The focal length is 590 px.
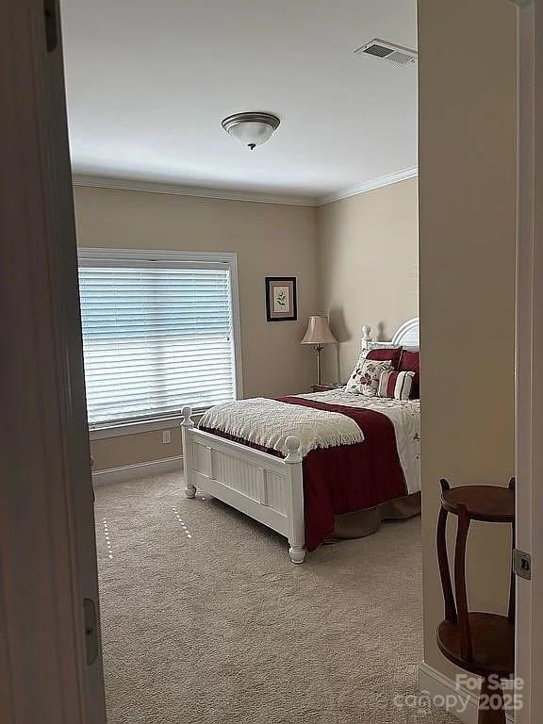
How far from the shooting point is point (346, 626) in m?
2.80

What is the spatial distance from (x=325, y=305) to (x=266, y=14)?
166 inches

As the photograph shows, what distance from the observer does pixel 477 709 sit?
2.07 meters

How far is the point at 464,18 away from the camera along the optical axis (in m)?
1.96

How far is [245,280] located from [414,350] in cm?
195

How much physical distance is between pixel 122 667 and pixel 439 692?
1.33 meters

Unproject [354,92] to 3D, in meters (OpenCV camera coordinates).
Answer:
(0.48, -1.55, 3.38)

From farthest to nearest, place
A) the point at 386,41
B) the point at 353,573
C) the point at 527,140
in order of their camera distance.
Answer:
the point at 353,573 > the point at 386,41 > the point at 527,140

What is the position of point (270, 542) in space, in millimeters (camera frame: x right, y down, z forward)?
(-9, 1185, 3848)

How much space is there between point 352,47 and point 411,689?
2852 mm

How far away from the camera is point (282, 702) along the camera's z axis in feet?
7.44

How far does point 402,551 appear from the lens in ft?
12.0

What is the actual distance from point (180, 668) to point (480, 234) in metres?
2.13

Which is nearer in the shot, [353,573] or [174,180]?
[353,573]

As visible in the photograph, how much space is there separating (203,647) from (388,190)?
14.2ft

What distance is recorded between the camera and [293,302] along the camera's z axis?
21.0ft

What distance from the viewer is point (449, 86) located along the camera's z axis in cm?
203

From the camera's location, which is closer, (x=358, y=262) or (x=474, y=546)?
(x=474, y=546)

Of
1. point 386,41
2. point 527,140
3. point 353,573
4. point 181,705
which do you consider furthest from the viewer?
point 353,573

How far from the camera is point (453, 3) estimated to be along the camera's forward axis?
1.99 meters

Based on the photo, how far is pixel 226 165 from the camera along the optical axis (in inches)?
191

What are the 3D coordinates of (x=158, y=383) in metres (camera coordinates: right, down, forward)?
(-1.08, 0.20, 5.61)

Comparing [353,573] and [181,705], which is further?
[353,573]
